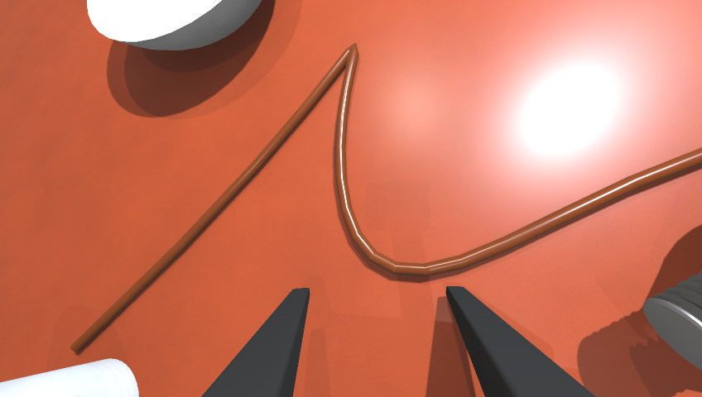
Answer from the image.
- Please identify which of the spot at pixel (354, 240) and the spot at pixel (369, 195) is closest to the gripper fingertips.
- the spot at pixel (354, 240)
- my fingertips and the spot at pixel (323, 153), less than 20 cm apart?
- yes
